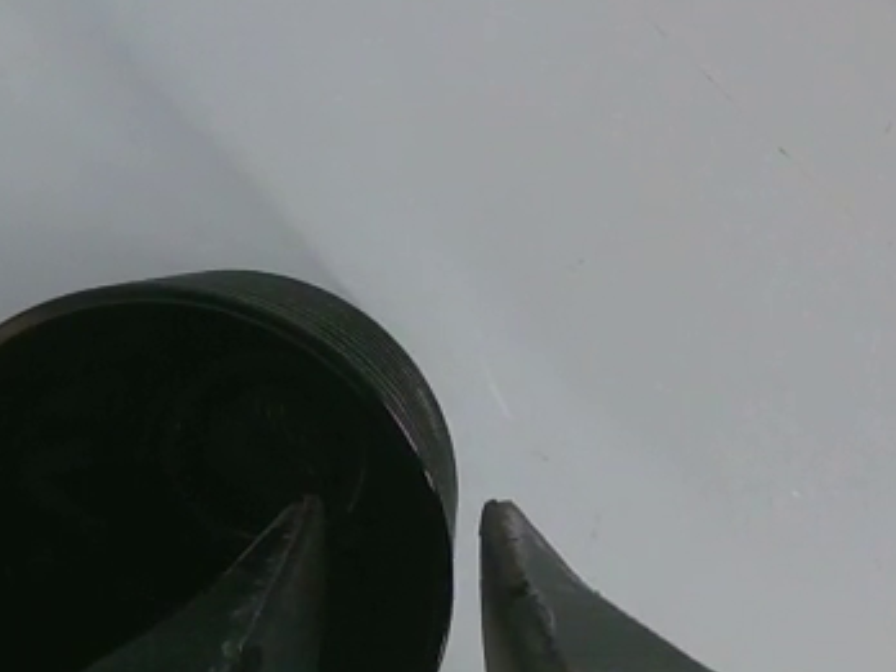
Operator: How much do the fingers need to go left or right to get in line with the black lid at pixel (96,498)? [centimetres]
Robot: 6.5 left
